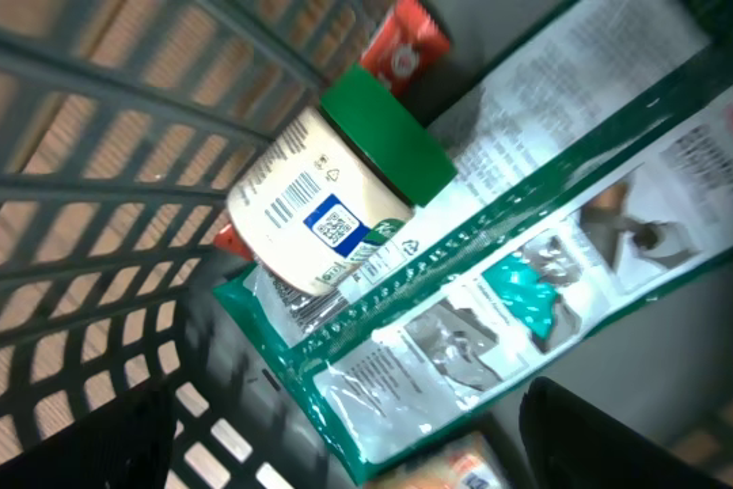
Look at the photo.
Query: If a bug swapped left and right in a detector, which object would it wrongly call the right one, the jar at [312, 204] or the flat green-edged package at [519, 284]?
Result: the jar
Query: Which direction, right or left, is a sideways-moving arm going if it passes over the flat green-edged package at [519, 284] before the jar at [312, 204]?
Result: left
